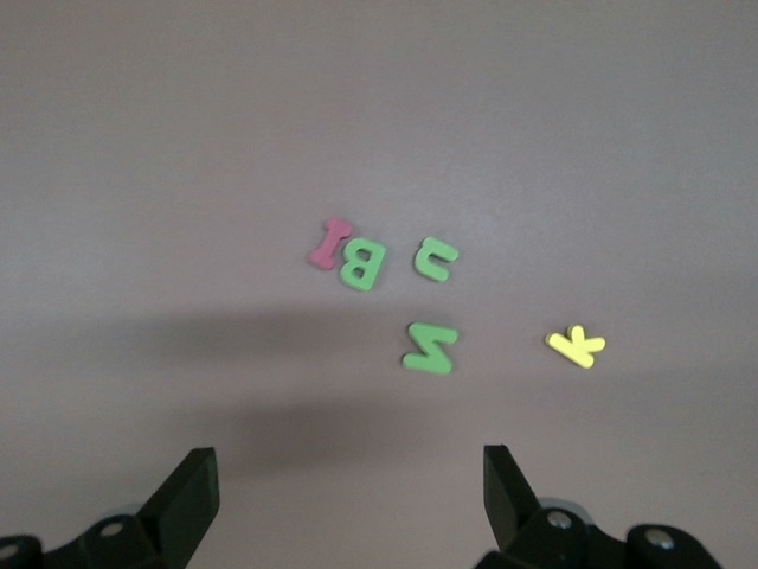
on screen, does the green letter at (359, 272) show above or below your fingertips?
above

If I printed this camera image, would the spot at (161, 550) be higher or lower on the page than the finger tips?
lower

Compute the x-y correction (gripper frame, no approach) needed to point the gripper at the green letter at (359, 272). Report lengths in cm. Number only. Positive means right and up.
(-0.2, 5.3)

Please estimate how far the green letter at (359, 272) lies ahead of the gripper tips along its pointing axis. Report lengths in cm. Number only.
14.2

